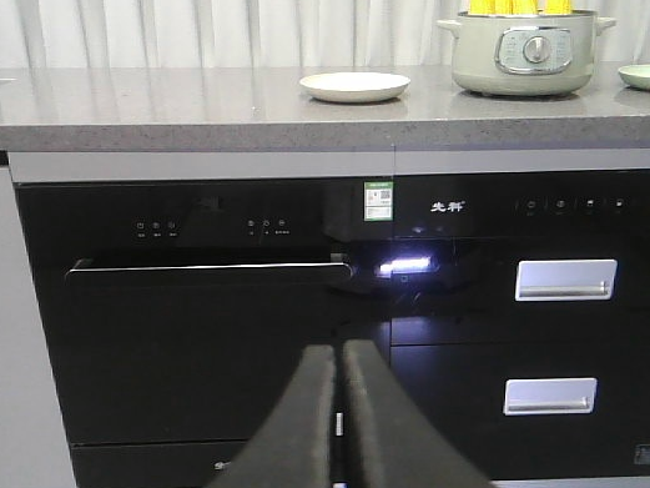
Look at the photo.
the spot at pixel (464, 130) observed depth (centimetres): 91.8
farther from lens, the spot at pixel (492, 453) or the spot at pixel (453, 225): spot at pixel (492, 453)
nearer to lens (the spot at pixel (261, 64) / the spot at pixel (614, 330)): spot at pixel (614, 330)
